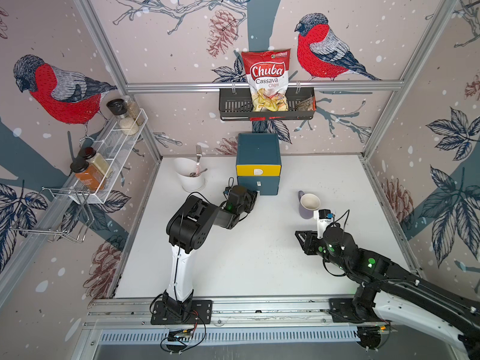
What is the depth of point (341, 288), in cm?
80.1
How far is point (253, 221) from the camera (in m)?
0.973
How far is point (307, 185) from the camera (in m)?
1.097
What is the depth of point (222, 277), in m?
0.832
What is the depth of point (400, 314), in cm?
57.7
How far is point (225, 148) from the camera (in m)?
1.247
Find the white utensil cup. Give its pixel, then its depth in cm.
(196, 182), 102.6 cm
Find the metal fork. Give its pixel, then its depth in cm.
(199, 150), 104.6 cm
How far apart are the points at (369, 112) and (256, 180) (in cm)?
67.7
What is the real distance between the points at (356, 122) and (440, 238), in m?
0.630
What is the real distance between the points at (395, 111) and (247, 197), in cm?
81.0
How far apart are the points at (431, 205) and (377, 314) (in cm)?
48.5
